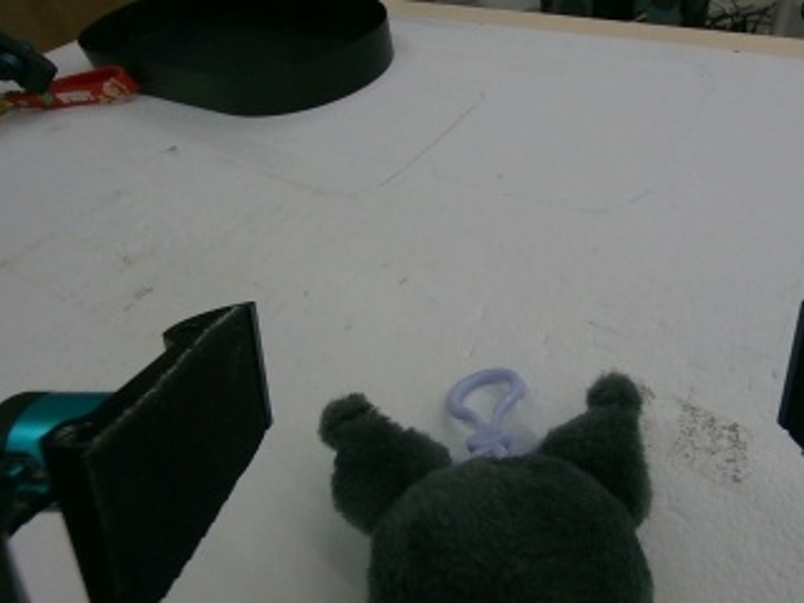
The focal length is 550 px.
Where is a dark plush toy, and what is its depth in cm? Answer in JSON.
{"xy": [498, 531], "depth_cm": 11.3}
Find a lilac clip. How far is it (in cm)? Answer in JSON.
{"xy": [488, 443], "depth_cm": 18.0}
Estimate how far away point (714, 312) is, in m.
0.210
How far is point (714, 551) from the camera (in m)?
0.151
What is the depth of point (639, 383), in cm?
19.2
